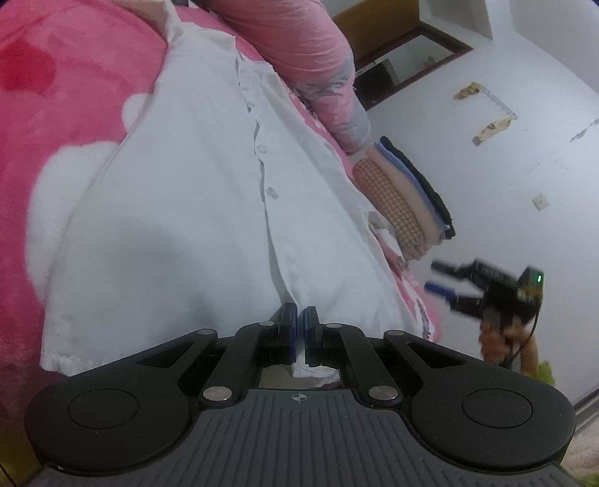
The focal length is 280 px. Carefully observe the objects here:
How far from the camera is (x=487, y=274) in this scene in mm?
318

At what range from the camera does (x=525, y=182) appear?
127.3 cm

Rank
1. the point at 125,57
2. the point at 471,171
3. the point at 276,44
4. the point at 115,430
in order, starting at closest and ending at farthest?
the point at 115,430
the point at 125,57
the point at 276,44
the point at 471,171

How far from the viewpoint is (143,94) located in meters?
0.135

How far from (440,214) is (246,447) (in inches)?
25.57

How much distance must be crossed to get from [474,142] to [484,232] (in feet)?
2.067

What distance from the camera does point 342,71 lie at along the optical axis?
33.20 inches

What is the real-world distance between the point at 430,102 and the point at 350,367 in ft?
7.421

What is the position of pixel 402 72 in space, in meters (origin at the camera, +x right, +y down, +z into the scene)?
(1.057, -1.809, 2.380)

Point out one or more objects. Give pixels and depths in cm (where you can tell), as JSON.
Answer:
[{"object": "rolled pink quilt", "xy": [300, 49], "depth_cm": 67.8}, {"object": "pink blanket", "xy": [56, 112]}]

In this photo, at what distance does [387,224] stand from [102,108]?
24.25 inches

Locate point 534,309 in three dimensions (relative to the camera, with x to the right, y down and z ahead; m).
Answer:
(0.321, 0.086, 0.278)

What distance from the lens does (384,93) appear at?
205.1 centimetres

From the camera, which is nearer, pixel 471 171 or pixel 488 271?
pixel 488 271

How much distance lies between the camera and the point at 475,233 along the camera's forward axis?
140.1cm

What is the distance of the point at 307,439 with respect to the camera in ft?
0.150

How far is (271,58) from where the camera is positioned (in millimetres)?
703

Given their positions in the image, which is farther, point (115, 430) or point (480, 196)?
point (480, 196)
